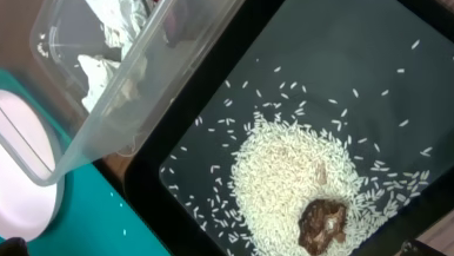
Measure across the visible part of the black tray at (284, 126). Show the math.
Real size ≈ 20.7 cm
Edge pixels: (201, 66), (426, 228)
Size in pixels = sqrt((426 - 201)^2 + (228 - 66)^2) = 277 px
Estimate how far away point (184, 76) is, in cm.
33.6
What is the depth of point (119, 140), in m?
0.342
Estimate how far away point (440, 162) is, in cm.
25.8
